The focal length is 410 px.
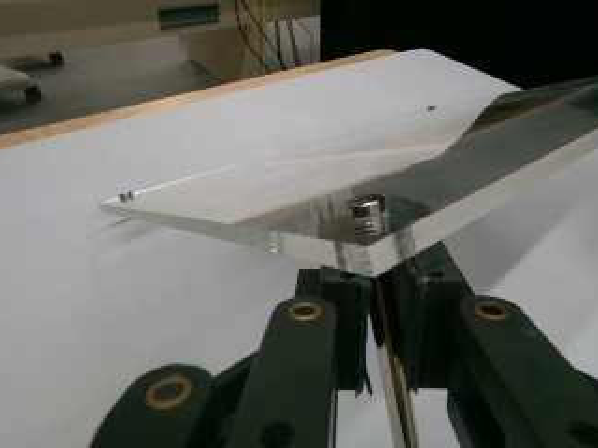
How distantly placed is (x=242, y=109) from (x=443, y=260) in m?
0.350

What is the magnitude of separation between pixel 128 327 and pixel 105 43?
4.197ft

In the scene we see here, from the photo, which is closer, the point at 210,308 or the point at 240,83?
the point at 210,308

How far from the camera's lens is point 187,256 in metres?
0.253

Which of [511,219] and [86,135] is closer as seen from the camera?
[511,219]

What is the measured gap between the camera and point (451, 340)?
75 mm

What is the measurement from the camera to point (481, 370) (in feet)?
0.195

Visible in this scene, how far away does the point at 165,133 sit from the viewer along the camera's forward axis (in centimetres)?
35.8

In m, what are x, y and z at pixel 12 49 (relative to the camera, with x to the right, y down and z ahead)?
(-0.749, -0.459, 1.126)

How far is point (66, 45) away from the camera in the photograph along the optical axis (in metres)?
1.190

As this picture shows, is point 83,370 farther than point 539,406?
Yes

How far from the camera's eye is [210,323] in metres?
0.218

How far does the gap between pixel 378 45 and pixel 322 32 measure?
261mm

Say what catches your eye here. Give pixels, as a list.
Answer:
- round metal stud (367, 208)

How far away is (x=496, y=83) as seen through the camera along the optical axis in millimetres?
506

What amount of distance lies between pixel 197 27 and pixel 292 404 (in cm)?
151.8

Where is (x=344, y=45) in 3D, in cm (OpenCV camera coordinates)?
(14.9, -57.3, 129.3)

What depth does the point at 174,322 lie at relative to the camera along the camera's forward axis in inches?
8.61
